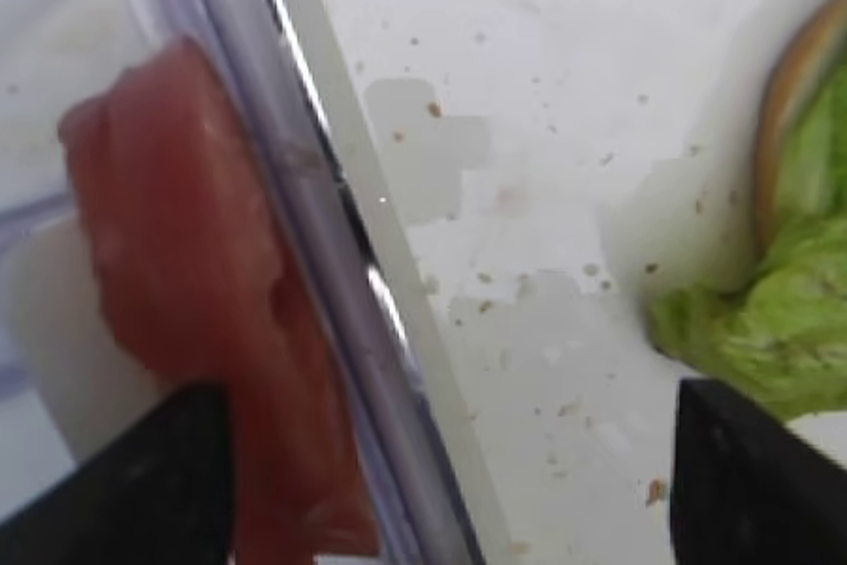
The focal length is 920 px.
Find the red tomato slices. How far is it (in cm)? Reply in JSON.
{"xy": [192, 300], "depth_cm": 12.1}
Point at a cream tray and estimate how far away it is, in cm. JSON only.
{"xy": [494, 270], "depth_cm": 19.6}
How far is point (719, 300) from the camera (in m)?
0.18
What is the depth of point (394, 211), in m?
0.19
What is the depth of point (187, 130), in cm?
11.8
